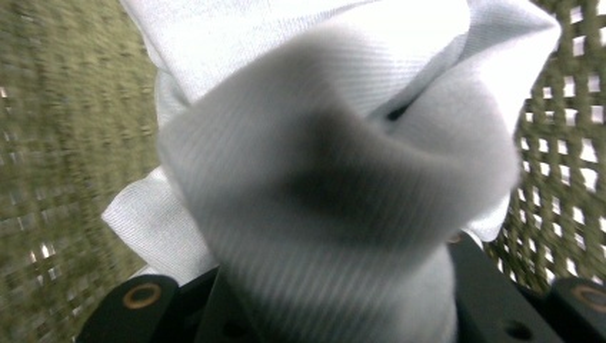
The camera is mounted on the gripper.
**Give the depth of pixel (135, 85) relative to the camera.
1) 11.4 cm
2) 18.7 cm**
2

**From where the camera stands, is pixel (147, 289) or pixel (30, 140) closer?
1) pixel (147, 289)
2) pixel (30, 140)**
1

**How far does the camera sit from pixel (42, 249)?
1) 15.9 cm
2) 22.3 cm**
1

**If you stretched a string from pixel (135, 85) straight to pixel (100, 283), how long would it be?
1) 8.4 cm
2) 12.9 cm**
2

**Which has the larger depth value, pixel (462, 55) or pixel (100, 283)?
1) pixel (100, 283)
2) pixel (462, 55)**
1

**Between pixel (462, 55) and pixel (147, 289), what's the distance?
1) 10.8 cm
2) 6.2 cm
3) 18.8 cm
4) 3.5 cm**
1

